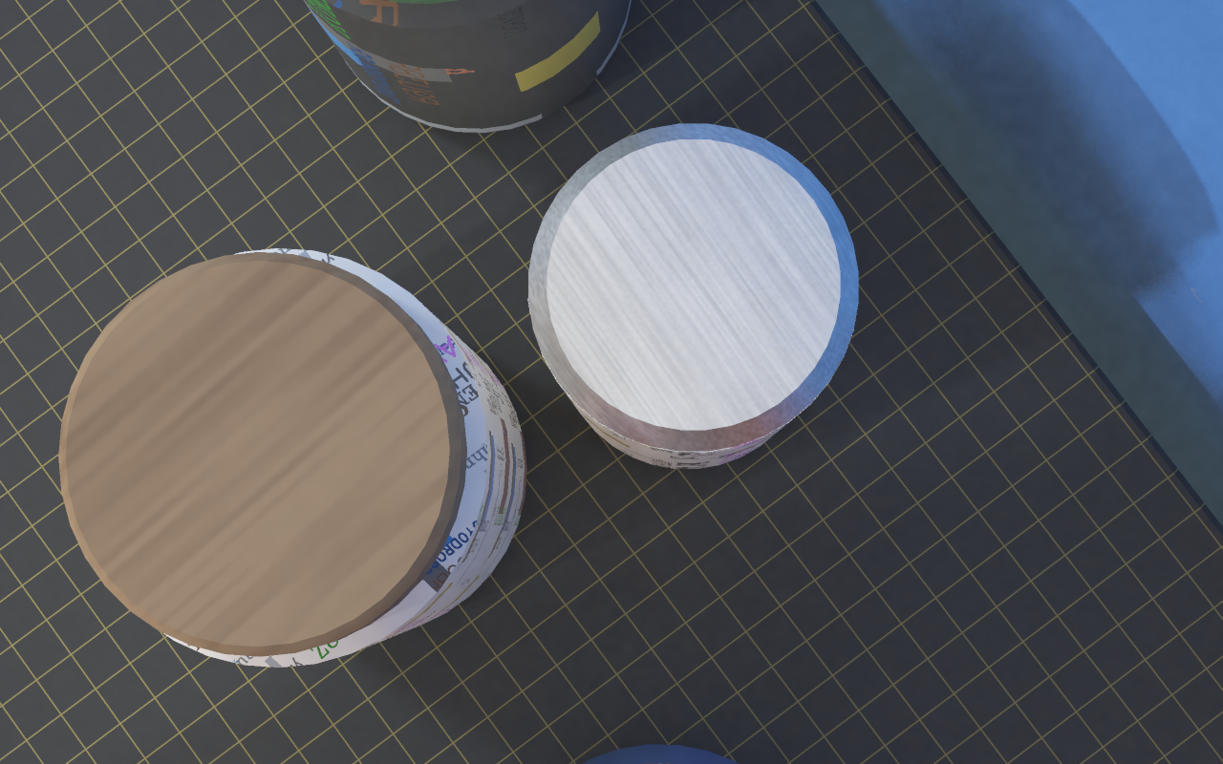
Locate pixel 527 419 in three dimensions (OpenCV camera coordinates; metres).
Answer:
(-0.022, 0.010, 0.496)

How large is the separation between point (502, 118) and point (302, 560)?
16.2 centimetres

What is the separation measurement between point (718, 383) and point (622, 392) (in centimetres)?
1.9

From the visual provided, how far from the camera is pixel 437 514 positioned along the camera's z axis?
35.9 cm

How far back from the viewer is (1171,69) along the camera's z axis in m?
0.382

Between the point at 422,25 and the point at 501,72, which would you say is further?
the point at 501,72

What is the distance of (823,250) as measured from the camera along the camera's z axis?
14.76 inches

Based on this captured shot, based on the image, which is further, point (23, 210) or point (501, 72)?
point (23, 210)

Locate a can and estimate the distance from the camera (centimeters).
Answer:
(693, 292), 37.5 centimeters

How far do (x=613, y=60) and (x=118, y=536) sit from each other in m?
0.205

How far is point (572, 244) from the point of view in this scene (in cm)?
37.6

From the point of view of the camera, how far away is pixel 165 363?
363 millimetres

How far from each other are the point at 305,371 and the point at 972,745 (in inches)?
8.57

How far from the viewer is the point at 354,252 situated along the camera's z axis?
501 mm

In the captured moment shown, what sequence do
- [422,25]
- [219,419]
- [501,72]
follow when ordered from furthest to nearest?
[501,72] → [422,25] → [219,419]

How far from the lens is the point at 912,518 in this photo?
1.613 ft

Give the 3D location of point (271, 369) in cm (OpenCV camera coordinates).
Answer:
(-6.5, -0.2, 36.2)

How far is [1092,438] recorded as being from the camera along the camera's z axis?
0.492 meters
